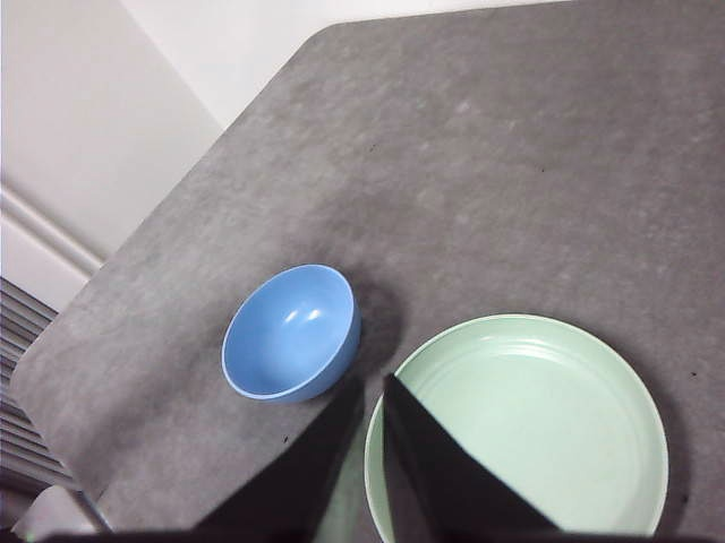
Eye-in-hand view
Q1. What is the true 3D distance from point (508, 501) to the blue bowl near (291, 330)?
(A) 0.917 metres
(B) 0.453 metres
(C) 1.856 metres
(D) 3.755 metres
A1. B

Q2. From this vantage point, how far off is point (707, 48)?
(A) 0.273 metres
(B) 0.506 metres
(C) 0.938 metres
A2. B

Q3. What depth would a depth sensor at the camera report for the green plate near (532, 420)?
(A) 0.829 metres
(B) 0.364 metres
(C) 0.549 metres
A3. B

Q4. how far away is point (317, 424) from the green plate near (532, 420)
(A) 0.562 metres
(B) 0.306 metres
A4. B

Q5. Which is more close to camera, point (508, 501) or the blue bowl near (291, 330)?
(A) the blue bowl near (291, 330)
(B) point (508, 501)
A5. B

Q6. What's the depth to point (249, 180)?
(A) 1.230 metres
(B) 0.738 metres
A6. B

Q7. Need to know if point (427, 206) is further from the camera than point (317, 424).
(A) No
(B) Yes
A7. B

Q8. Guess how far point (574, 408) is from the lens.
(A) 0.356 metres
(B) 0.176 metres
A8. A

